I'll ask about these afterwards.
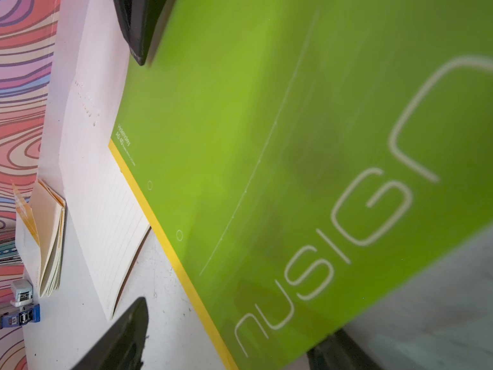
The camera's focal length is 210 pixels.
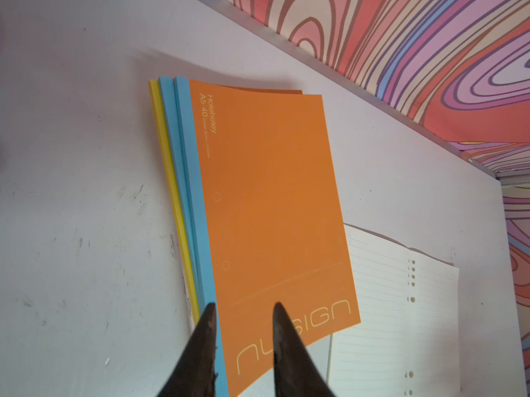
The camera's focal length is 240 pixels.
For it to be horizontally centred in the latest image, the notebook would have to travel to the left.
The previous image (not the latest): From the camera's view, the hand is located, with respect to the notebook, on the right.
